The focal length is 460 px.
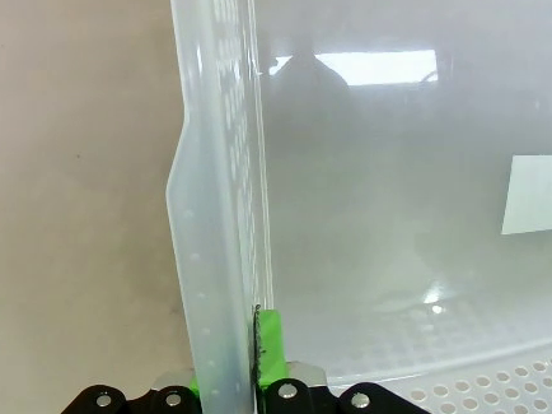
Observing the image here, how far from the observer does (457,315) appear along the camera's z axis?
0.229m

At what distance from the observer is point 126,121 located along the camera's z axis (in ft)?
0.574

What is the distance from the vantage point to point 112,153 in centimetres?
17.8

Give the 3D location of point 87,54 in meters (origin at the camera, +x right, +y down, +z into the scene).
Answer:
(-0.073, -0.060, 0.163)

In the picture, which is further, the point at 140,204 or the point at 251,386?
the point at 140,204

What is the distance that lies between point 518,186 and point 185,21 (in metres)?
0.186

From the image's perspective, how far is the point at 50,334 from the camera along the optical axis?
7.90 inches

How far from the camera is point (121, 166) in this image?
18.1cm

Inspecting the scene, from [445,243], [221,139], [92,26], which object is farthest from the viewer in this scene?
[445,243]

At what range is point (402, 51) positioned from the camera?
182 millimetres

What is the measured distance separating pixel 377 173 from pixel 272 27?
0.249ft

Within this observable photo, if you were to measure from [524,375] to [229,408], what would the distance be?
0.669 ft

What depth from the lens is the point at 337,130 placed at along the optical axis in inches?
7.47

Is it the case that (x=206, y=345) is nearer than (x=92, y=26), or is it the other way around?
(x=206, y=345)

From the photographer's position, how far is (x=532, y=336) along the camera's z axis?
0.243m

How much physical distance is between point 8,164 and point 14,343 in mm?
93

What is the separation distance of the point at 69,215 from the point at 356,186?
4.92 inches

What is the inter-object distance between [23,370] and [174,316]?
0.089 metres

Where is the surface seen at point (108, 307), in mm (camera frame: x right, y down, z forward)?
(-77, 47, 201)

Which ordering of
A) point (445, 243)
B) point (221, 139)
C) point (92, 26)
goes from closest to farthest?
point (221, 139) → point (92, 26) → point (445, 243)

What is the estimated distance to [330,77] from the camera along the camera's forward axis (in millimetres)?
182

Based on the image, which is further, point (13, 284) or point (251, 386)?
point (13, 284)

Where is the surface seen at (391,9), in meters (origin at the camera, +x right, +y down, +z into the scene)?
(0.049, -0.081, 0.176)
